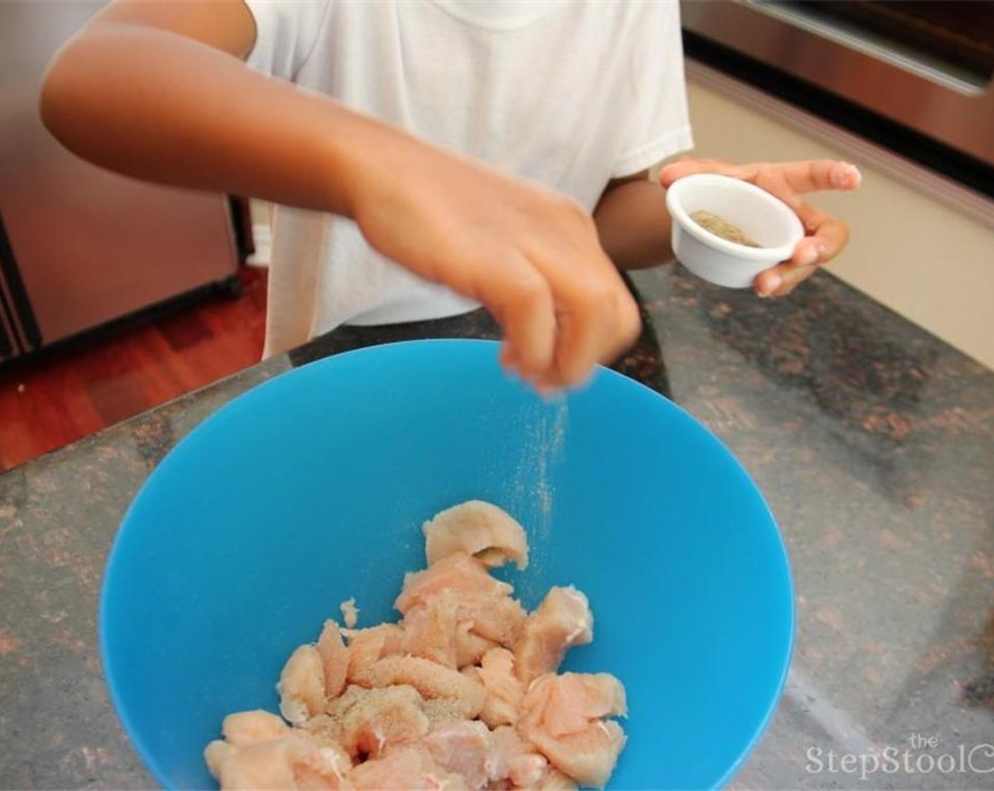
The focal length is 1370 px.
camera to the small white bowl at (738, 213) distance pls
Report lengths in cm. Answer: Around 68.2 centimeters
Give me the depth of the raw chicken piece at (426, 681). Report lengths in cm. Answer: Around 56.1 centimeters
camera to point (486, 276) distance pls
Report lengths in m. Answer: Around 0.451 meters
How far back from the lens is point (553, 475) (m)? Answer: Around 0.594 meters
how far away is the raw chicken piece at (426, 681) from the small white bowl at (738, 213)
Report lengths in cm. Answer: Around 28.4 centimeters
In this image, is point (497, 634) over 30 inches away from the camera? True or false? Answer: False
